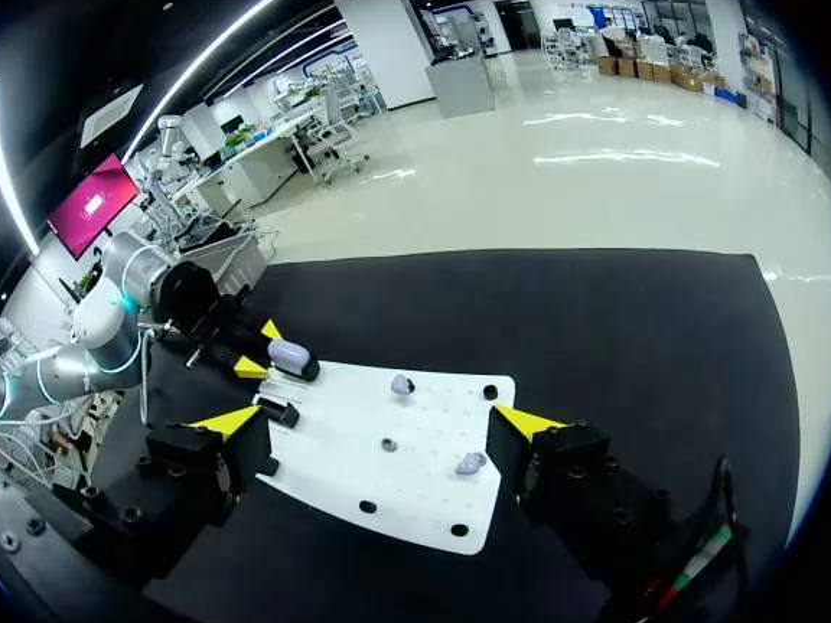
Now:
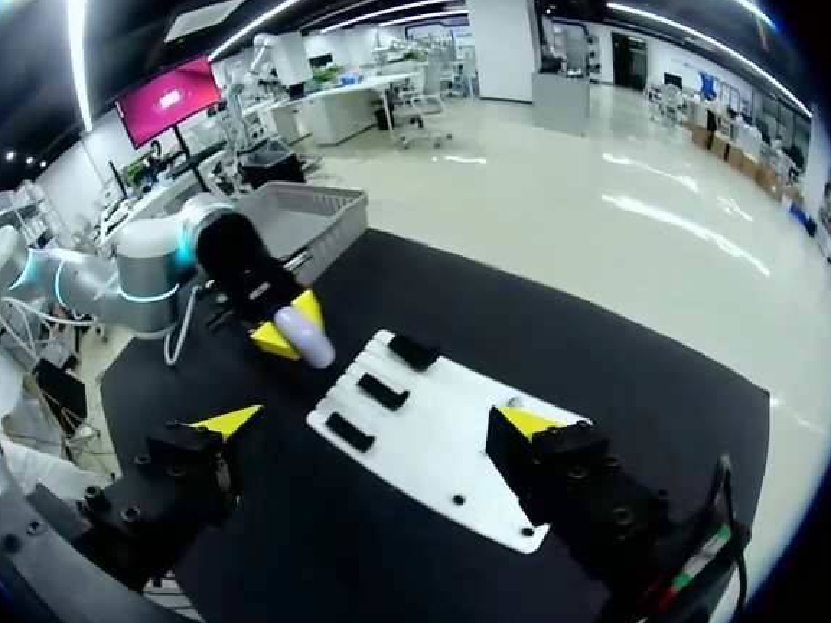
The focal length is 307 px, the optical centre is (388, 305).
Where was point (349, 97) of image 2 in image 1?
[264, 151]
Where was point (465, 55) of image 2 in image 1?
[362, 75]
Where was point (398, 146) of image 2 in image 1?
[322, 183]
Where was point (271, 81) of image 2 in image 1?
[189, 159]
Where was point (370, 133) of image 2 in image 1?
[294, 180]
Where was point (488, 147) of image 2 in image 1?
[409, 153]
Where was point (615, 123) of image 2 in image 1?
[523, 86]
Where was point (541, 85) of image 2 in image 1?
[438, 76]
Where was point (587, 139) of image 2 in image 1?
[500, 110]
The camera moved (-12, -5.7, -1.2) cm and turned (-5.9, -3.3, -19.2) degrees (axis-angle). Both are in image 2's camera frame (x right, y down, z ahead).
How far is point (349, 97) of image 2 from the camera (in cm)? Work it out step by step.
Same point in image 1: (264, 151)
Lens distortion: too large to triangulate
Depth by eye ≈ 336.7 cm
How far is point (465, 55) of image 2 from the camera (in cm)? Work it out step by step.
Same point in image 1: (362, 75)
Lens distortion: too large to triangulate
Depth by eye ≈ 420.7 cm
